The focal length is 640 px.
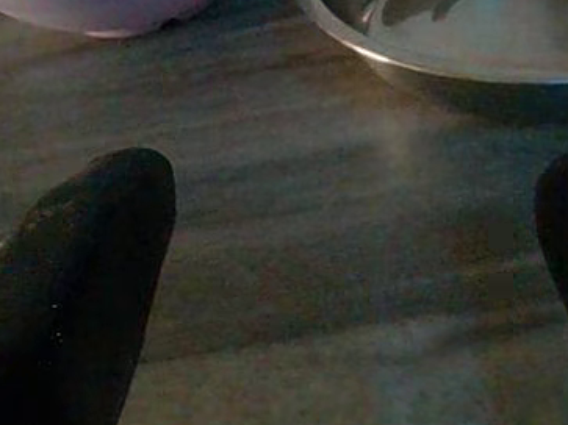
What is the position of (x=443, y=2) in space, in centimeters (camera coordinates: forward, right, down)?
(20.2, 5.3, -6.9)

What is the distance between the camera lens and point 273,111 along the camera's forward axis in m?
0.184

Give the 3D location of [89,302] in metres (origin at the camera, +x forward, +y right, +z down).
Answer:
(0.070, -0.021, 0.009)

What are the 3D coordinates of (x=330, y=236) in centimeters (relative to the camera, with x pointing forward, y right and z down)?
(14.9, 1.1, 0.6)

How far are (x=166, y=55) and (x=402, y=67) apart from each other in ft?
0.339

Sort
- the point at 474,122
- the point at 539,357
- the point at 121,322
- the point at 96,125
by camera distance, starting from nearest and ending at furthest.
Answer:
the point at 121,322 < the point at 539,357 < the point at 474,122 < the point at 96,125

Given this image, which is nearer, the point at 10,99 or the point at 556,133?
the point at 556,133

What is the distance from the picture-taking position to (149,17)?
0.216 metres

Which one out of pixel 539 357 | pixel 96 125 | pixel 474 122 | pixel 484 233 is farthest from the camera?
pixel 96 125

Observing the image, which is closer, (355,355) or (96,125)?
(355,355)

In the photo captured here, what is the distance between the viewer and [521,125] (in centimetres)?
16.0

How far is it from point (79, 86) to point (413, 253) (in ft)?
0.439

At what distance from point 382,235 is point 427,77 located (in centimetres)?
3.8

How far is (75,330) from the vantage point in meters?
0.067

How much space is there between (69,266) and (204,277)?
8.2cm

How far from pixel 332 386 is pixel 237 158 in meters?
0.072

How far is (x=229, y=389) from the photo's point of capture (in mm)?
129

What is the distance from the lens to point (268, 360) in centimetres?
13.2

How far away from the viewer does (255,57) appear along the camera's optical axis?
0.206m

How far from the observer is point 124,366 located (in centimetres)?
8.4

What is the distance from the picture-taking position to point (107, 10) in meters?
0.204

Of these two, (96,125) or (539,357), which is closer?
(539,357)
